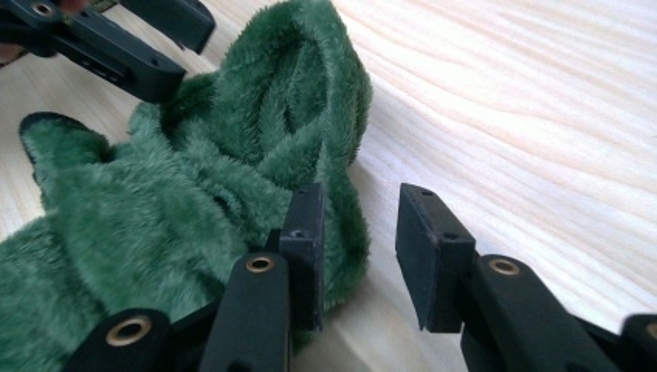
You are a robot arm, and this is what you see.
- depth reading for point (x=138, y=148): 13.7 cm
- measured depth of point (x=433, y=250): 7.4 cm
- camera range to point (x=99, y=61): 13.2 cm
